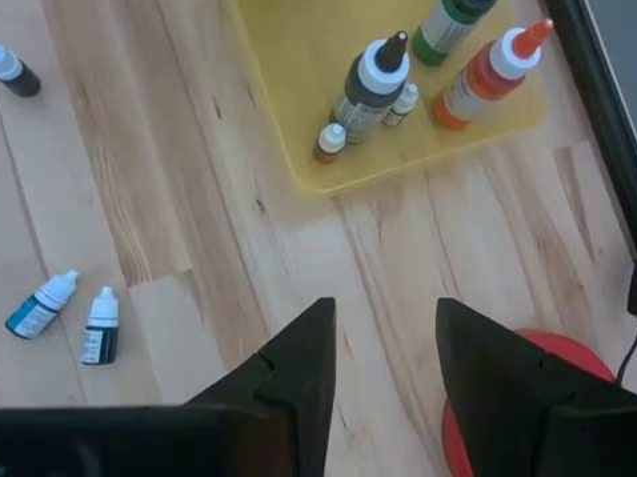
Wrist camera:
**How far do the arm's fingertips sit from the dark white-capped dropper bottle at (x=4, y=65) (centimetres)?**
29.2

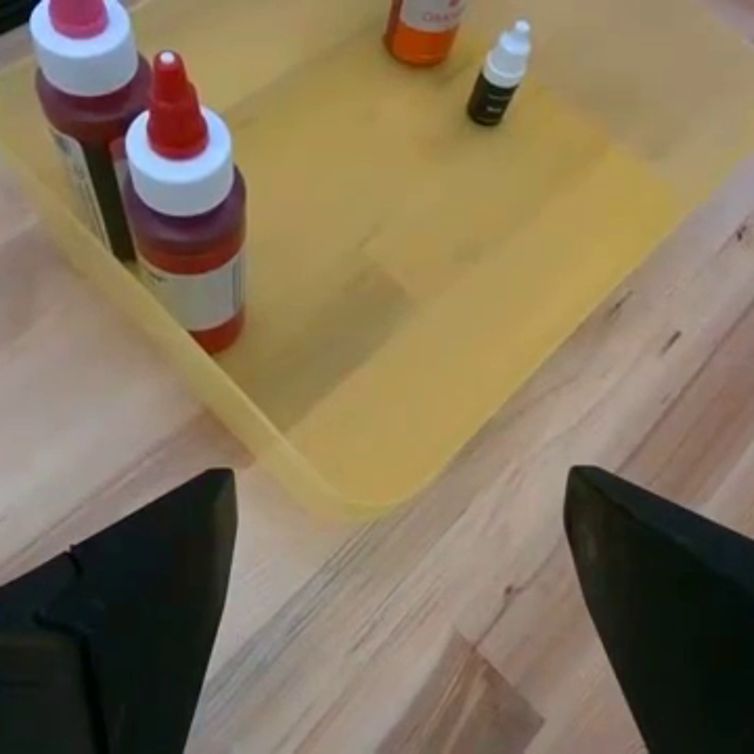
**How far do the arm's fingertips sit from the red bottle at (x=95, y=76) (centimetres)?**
15.1

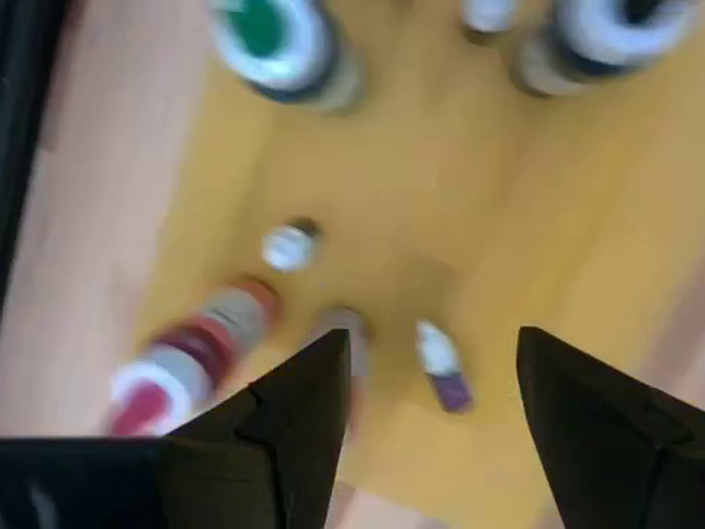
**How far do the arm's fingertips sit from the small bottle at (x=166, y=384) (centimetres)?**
10.6

